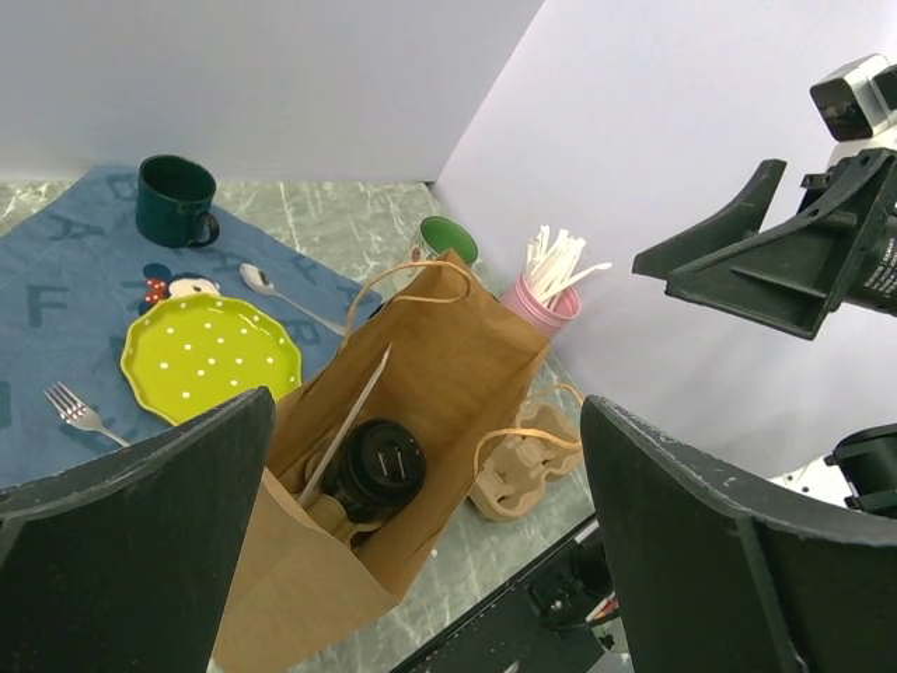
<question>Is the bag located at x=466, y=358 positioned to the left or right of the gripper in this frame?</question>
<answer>right</answer>
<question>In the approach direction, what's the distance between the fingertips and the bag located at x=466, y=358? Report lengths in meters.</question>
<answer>about 0.233 meters</answer>
